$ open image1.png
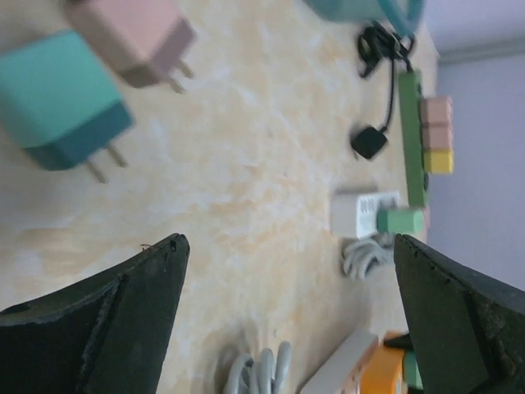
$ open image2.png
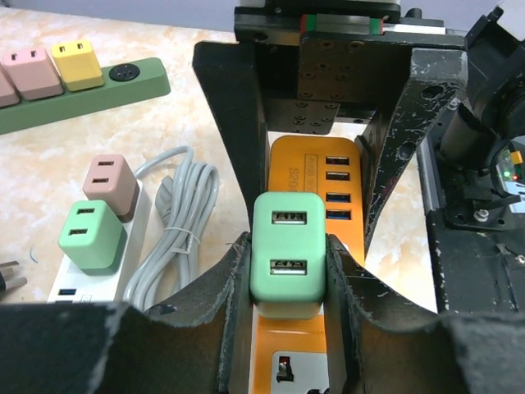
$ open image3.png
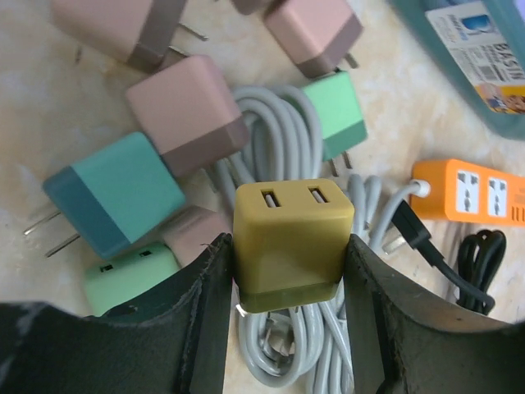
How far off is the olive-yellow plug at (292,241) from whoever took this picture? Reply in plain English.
4.6 inches.

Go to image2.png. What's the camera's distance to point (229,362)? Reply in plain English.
Approximately 2.8 inches.

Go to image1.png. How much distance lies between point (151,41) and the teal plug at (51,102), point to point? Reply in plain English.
I'd say 2.3 inches.

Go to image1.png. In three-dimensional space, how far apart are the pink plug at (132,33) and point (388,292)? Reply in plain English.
My estimate is 21.2 inches.

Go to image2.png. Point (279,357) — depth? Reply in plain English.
About 5.6 inches.

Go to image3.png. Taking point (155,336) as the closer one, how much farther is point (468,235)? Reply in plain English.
by 10.1 inches

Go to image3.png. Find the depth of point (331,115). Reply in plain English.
Close to 8.1 inches.

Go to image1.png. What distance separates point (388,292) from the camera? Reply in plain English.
Roughly 22.5 inches from the viewpoint.

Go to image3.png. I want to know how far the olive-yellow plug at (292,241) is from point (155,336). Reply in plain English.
roughly 2.6 inches

